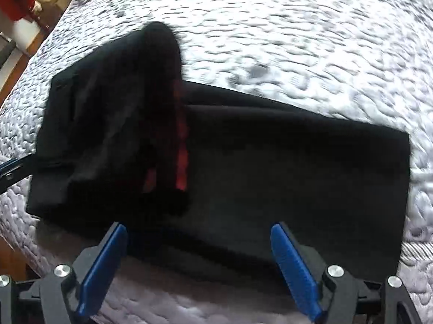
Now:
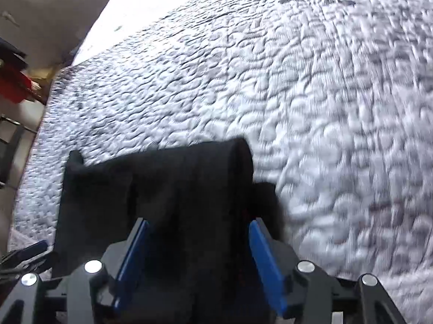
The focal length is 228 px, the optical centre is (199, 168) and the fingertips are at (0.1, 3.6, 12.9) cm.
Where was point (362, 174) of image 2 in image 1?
out of view
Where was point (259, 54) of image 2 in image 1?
[369, 30]
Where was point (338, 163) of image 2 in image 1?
out of view
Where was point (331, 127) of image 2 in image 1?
out of view
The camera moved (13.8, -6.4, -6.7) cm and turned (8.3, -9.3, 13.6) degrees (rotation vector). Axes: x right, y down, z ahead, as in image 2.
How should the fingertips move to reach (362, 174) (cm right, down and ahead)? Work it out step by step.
In image 1: out of view, so can't triangulate
Estimated depth: about 15.2 cm
Right of the camera: about 13.3 cm
Down from the camera: about 0.5 cm
Offset = (right, down, depth) - fingertips = (13.3, 0.5, 15.2) - (0.1, 3.6, 12.9) = (13.2, -3.1, 2.3) cm
Between the fingers? no
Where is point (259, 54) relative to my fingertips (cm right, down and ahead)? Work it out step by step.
In image 1: (369, 30)
Lens distortion: too large to triangulate
Estimated depth: about 25.8 cm
Right of the camera: about 7.6 cm
Down from the camera: about -14.6 cm
Offset = (right, down, depth) - fingertips = (7.6, -14.6, 25.8) - (0.1, 3.6, 12.9) = (7.5, -18.2, 12.9) cm
Between the fingers? no
